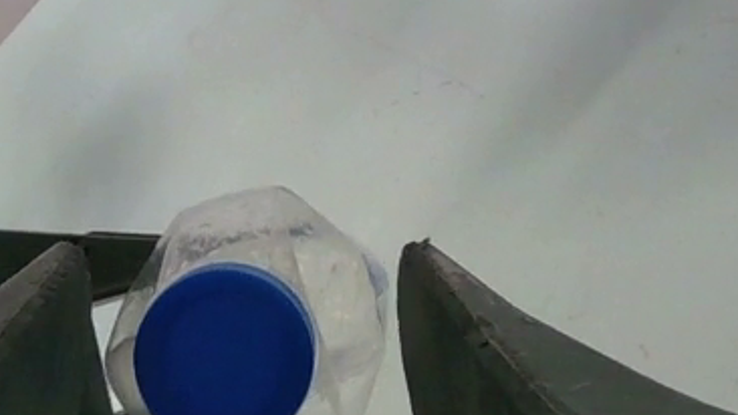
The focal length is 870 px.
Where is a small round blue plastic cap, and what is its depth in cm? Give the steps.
Pixel: (222, 355)
Opposite edges: (134, 357), (313, 357)
Size in the image = 313 - 134 = 179 px
True size ≈ 2.8 cm
Distance from the camera = focal length * true size / size in the image = 870 * 2.8 / 179 = 13.6 cm
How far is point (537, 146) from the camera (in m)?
0.487
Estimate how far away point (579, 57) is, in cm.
49.9
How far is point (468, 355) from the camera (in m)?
0.099
